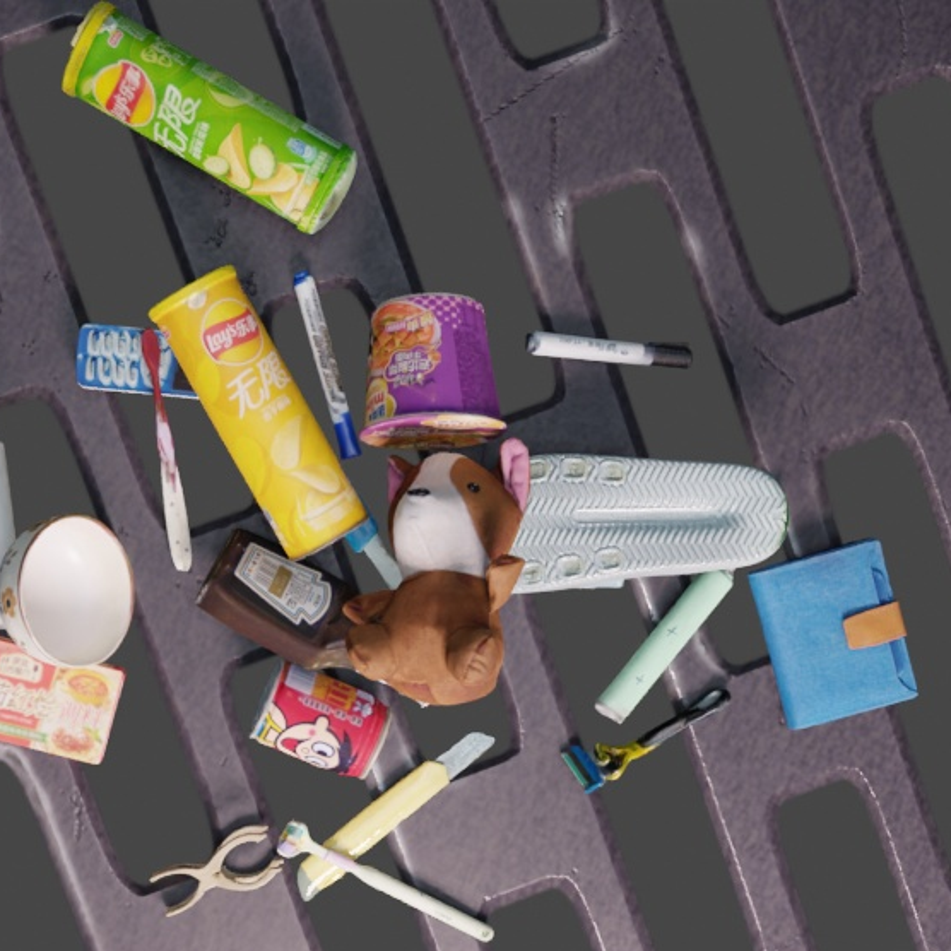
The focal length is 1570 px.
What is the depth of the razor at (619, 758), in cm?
123.8
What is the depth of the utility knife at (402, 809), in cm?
122.7
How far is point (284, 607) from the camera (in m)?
1.167
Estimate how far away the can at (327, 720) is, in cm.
119.4
